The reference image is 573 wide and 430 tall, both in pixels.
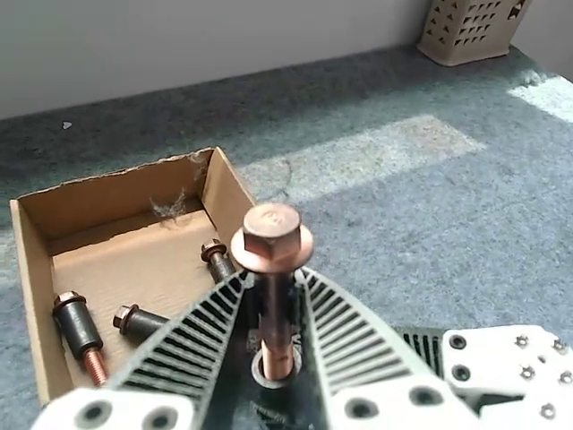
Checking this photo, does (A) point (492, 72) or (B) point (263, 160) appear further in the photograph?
(A) point (492, 72)

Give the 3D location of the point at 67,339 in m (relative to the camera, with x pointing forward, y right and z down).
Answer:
(0.251, -0.135, 0.077)

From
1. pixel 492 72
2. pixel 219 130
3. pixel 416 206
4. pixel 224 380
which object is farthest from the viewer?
pixel 492 72

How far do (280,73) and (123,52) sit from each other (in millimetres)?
192

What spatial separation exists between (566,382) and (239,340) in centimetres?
9.1

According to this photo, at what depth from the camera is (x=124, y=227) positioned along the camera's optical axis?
0.325 m

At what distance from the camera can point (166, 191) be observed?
0.331m

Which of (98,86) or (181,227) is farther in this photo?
(98,86)

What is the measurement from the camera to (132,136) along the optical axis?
0.407 meters

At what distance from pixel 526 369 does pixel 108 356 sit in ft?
0.769

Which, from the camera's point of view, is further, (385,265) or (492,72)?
(492,72)

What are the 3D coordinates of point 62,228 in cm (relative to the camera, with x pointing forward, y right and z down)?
(30.7, -16.9, 1.1)

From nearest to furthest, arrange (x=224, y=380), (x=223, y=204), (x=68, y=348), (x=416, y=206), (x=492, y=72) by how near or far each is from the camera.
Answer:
(x=224, y=380) < (x=68, y=348) < (x=223, y=204) < (x=416, y=206) < (x=492, y=72)

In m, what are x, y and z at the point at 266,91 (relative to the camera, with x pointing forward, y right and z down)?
(0.489, -0.024, -0.148)

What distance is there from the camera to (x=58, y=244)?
308 mm

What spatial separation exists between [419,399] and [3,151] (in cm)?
42.2

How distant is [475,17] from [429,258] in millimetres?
381

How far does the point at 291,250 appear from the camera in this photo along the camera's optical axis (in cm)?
10.1

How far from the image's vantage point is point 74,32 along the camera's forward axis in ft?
1.259

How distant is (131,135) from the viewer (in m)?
0.407

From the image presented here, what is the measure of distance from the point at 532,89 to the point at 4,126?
64.8 centimetres

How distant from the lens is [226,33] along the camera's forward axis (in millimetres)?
460

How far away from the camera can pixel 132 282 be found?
294 mm
